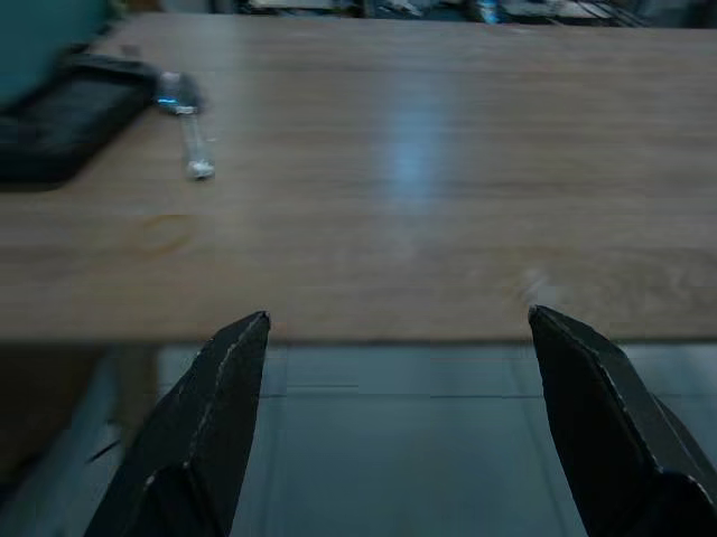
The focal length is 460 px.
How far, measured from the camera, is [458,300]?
0.730ft

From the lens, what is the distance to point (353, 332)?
20.4 centimetres

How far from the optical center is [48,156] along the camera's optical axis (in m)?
0.275

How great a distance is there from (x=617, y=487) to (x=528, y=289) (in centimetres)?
16.8

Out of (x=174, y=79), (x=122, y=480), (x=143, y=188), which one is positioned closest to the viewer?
(x=122, y=480)

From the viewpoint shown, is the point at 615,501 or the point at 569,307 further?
the point at 569,307

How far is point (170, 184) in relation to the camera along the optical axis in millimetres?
291

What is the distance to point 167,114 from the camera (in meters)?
0.368

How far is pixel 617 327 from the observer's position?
0.214 m

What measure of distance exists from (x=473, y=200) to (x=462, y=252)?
0.055m

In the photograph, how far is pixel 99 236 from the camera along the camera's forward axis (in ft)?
0.814

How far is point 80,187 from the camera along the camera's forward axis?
284 millimetres

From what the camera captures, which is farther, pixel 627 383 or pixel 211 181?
pixel 211 181

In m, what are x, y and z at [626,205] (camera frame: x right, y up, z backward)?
(0.169, 0.041, -0.296)

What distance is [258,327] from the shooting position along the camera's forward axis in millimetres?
103

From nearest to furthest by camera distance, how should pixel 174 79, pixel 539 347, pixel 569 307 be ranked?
pixel 539 347
pixel 569 307
pixel 174 79

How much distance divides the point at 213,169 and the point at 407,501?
0.734 m

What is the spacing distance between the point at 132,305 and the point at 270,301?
0.063m

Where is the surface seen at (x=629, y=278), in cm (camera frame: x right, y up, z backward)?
(13.9, -0.5, -24.1)

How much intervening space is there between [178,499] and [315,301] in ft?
0.505

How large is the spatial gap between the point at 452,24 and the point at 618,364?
81.4 cm

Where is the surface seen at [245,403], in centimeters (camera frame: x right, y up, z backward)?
(-2.3, -2.6, -8.9)

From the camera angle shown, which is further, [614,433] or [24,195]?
[24,195]
